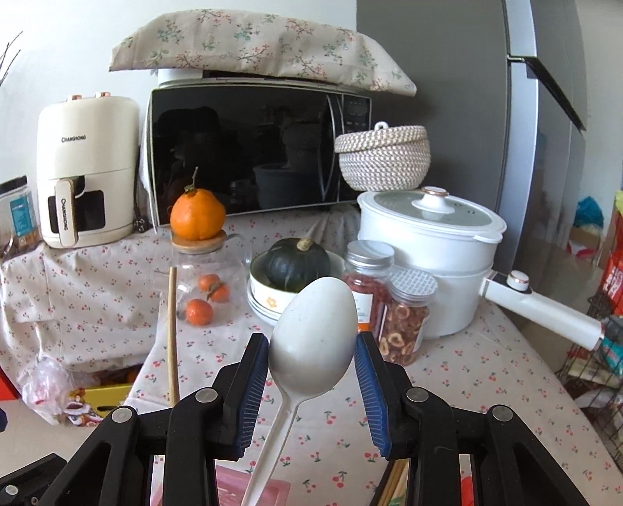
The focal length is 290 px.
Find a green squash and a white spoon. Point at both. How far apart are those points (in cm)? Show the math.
Green squash: pixel (295, 262), depth ≈ 40.9 cm
White spoon: pixel (314, 334), depth ≈ 9.6 cm
Gap in the image plane ≈ 3.5 cm
Depth gap = 40.9 − 9.6 = 31.3 cm
Total distance = √(gap in the image plane² + depth gap²) = √(3.5² + 31.3²) = 31.5 cm
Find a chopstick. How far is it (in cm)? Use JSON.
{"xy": [171, 332], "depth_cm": 14.8}
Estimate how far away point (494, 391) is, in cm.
30.3
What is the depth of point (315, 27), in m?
0.419
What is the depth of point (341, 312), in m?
0.101
